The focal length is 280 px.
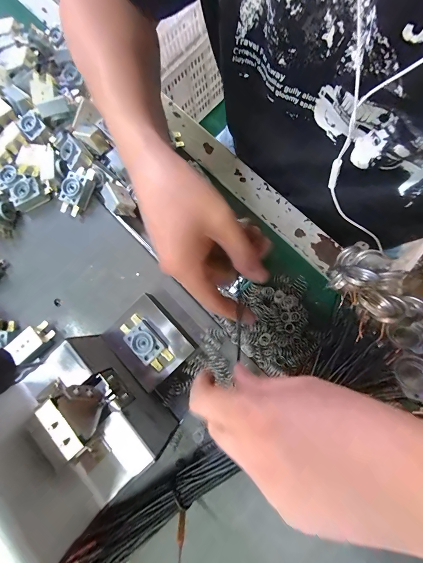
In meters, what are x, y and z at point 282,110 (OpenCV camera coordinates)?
(0.068, -0.164, 0.268)

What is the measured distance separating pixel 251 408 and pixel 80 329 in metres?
0.245

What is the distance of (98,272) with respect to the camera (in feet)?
1.089

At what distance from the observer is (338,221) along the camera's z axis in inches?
12.21

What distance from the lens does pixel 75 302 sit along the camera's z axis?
331mm

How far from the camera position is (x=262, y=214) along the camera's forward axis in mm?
352

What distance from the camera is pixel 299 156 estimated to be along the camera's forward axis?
298mm

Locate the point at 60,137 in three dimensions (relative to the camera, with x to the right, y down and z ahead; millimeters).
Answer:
(-193, -184, 357)

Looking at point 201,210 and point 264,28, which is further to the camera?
point 264,28

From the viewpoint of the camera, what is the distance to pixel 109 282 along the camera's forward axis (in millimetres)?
329

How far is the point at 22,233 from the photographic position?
0.347 metres

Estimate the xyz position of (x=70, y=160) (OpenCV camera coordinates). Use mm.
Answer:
(-169, -146, 336)

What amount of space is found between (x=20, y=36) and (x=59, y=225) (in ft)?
1.025

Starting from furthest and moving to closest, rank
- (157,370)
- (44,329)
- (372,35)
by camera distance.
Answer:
(44,329)
(157,370)
(372,35)

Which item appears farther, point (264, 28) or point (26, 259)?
point (26, 259)

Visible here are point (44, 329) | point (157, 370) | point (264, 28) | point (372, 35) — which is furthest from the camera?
point (44, 329)

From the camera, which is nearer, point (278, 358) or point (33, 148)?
point (278, 358)

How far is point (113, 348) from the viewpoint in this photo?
0.291 m

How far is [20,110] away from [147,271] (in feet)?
0.893

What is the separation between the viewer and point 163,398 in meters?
0.300

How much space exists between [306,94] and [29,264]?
349 millimetres

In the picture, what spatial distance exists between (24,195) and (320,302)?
375 mm

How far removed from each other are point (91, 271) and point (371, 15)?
32.6 cm
